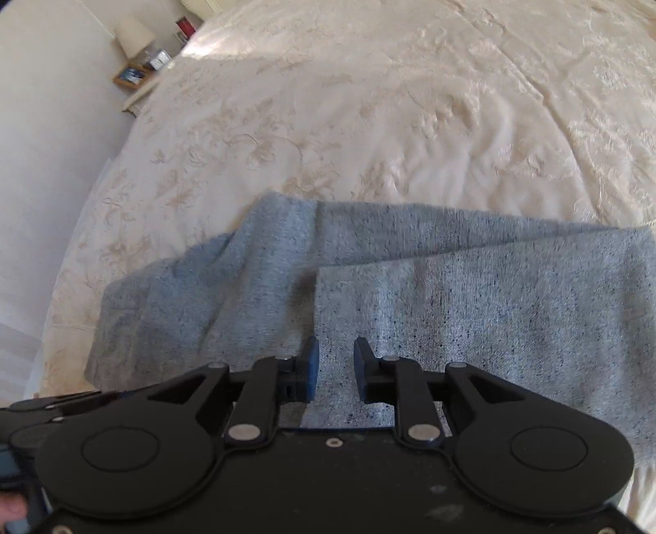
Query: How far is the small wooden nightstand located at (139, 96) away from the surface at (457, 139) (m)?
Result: 1.716m
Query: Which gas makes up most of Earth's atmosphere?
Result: nitrogen
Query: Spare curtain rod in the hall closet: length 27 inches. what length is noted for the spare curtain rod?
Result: 27 inches
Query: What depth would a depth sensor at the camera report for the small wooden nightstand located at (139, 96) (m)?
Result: 1.236m
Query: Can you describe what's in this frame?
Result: A black two-jaw gripper is in the foreground, in front of a grey cloth that's loosely folded on a bed with a cream floral cover. A lamp and a few small items sit in the corner at the top left, next to a pale wall. Part of a hand is just visible at the lower left edge.
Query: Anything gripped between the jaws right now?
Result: No, the jaws are open with nothing held between them.
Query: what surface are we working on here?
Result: a bed with a cream floral bedspread
